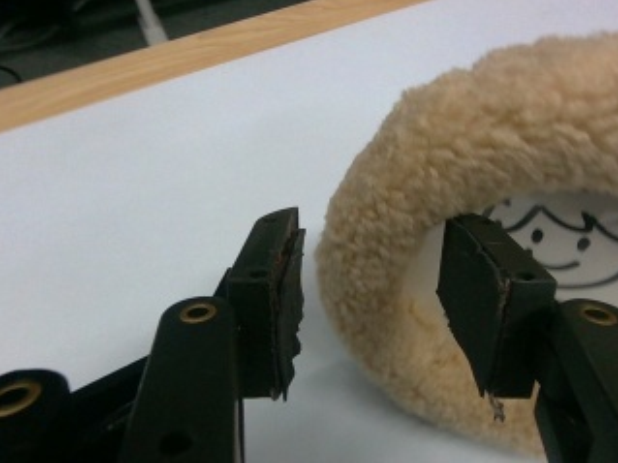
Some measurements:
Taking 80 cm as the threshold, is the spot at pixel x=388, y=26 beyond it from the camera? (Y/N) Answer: N
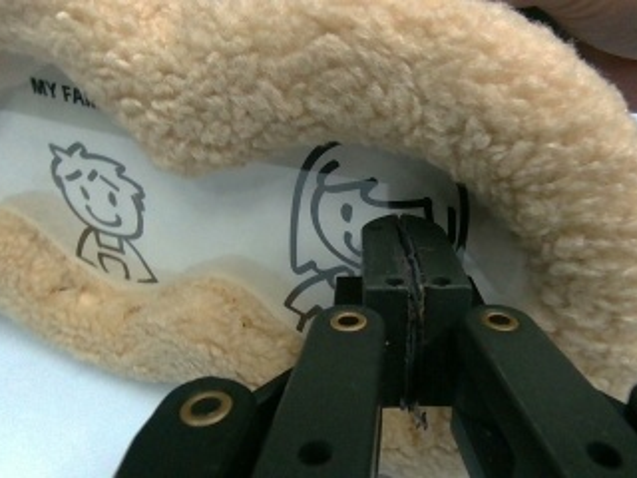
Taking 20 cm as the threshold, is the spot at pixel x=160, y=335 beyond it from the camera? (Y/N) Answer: N
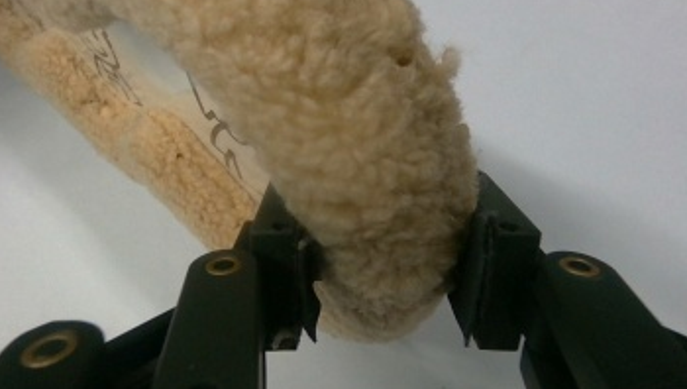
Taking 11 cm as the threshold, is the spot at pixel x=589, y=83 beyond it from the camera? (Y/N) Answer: Y
